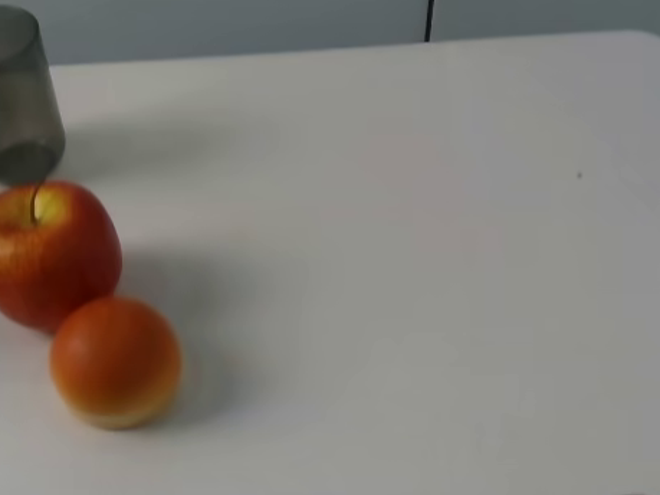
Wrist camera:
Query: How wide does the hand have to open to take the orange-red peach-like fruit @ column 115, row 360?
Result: About 2.5 inches, judging by the image.
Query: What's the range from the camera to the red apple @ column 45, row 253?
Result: I'd say 17.1 inches.
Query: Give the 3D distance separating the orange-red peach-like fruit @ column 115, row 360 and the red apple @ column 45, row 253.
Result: About 2.7 inches.
